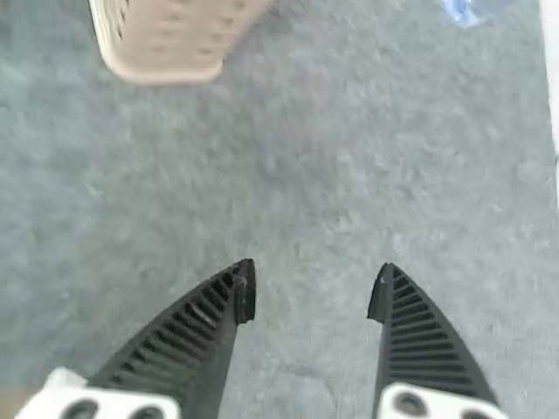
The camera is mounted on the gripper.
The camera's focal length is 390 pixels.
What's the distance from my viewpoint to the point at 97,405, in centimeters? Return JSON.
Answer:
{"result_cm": 7.0}
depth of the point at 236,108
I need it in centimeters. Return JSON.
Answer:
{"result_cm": 25.7}
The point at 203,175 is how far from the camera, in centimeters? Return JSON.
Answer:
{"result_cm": 24.0}
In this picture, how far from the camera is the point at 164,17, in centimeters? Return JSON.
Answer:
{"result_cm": 17.6}
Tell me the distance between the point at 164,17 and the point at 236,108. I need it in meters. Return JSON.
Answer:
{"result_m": 0.086}
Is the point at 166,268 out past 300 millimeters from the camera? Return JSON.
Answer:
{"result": false}
